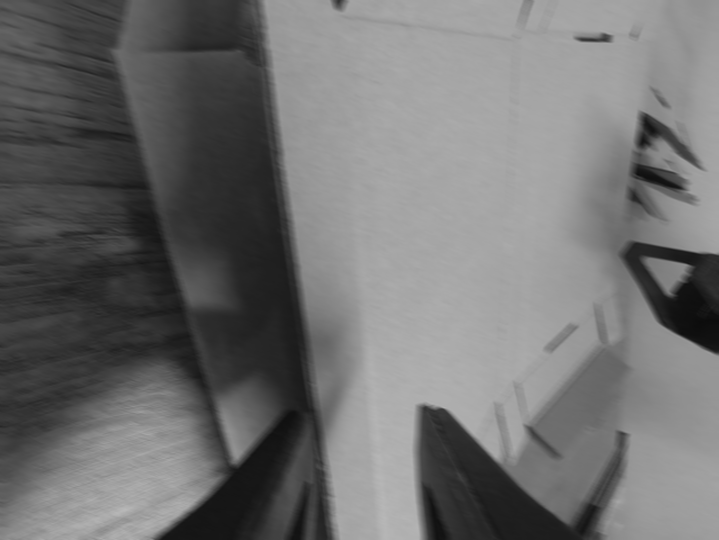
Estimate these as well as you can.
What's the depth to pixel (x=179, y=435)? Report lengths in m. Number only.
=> 0.110
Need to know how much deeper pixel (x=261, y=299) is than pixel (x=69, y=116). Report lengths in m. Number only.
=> 0.036
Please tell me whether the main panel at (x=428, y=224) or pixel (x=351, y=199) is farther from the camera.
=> main panel at (x=428, y=224)
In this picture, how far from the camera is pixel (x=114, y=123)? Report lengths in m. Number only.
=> 0.092
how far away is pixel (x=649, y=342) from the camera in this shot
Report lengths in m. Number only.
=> 0.663
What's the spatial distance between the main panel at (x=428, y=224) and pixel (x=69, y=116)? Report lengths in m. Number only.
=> 0.117
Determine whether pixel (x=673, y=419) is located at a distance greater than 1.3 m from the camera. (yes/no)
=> No.
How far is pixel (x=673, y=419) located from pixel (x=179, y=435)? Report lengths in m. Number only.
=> 0.764
